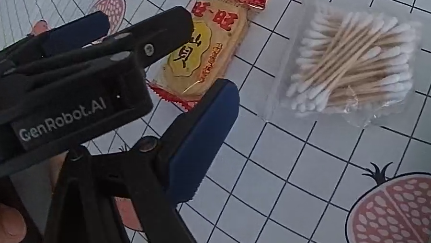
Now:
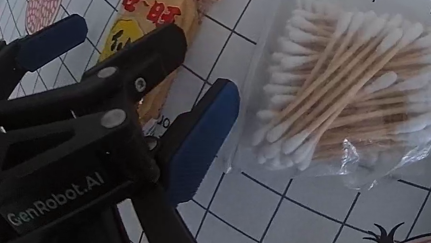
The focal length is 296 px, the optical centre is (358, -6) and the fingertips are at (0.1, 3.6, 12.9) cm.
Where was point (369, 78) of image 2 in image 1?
[363, 50]
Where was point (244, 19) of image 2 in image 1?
[281, 23]
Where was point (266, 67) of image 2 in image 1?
[296, 50]
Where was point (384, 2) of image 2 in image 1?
[376, 8]
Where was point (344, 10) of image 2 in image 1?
[347, 11]
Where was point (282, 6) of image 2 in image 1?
[307, 13]
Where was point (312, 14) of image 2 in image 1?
[328, 15]
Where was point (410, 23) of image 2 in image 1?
[389, 17]
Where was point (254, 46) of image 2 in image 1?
[287, 40]
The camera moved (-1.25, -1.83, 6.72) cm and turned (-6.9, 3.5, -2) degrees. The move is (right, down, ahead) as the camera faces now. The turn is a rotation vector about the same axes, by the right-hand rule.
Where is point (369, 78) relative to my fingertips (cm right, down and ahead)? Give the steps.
Match in image 1: (363, 50)
Lens distortion: small
With the camera's turn undone = (363, 50) rotated by (6.9, -3.5, 2) degrees = (344, 14)
Disparity in y = 14 - 78 = -64 px
Pixels from centre = 14 - (-6) = 20 px
Depth = (focal length · move down - pixels from centre · move ahead) / disparity = (296 · (-1.83) - 20 · 6.72) / (-64) = (-541.68 - 134.4) / (-64) = -676.08 / (-64) = 10.6 cm
Right of the camera = (x - centre x) · depth / focal length = (369 - 358) · 10.6 / 296 = 0.4 cm
Down from the camera = (y - centre y) · depth / focal length = (78 - (-6)) · 10.6 / 296 = 3.0 cm
Offset = (right, down, depth) - fingertips = (0.4, 3.0, 10.6) - (0.1, 3.6, 12.9) = (0.3, -0.6, -2.3) cm
Would closing now pinch that exact spot? maybe
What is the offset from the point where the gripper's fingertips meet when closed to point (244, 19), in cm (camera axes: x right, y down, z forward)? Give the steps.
Match in image 1: (281, 23)
Lens distortion: small
With the camera's turn undone = (281, 23) rotated by (6.9, -3.5, 2) degrees = (261, -16)
Disparity in y = -16 - 19 = -35 px
Pixels from centre = -16 - (-6) = -10 px
Depth = (focal length · move down - pixels from centre · move ahead) / disparity = (296 · (-1.83) - (-10) · 6.72) / (-35) = (-541.68 - (-67.2)) / (-35) = -474.48 / (-35) = 13.6 cm
Right of the camera ≈ -5.5 cm
Down from the camera ≈ 1.2 cm
Offset = (right, down, depth) - fingertips = (-5.5, 1.2, 13.6) - (0.1, 3.6, 12.9) = (-5.6, -2.4, 0.7) cm
Would closing now pinch that exact spot? no
